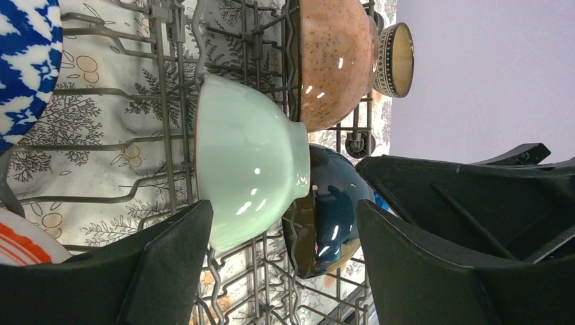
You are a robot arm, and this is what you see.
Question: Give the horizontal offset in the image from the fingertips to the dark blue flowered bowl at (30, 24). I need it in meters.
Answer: Looks like 0.08 meters to the left.

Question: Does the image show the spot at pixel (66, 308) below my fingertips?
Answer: Yes.

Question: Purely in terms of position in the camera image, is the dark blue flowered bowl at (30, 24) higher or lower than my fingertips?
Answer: In the camera image, the dark blue flowered bowl at (30, 24) appears higher than the fingertips.

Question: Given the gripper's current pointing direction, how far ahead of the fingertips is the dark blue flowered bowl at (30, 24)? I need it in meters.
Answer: Around 0.01 meters forward.

